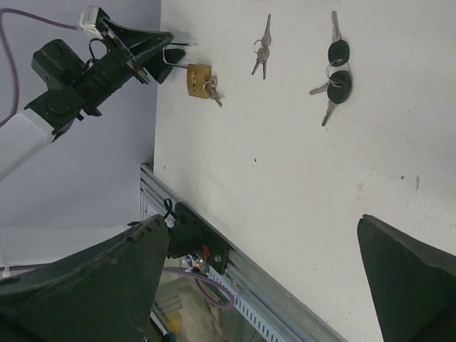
> Along the gripper's axis, how far is the key near column 340, row 48 ahead of the jaws? Answer in millimeters.
267 millimeters
> To grab the key near column 340, row 48, do I steer left or right?
right
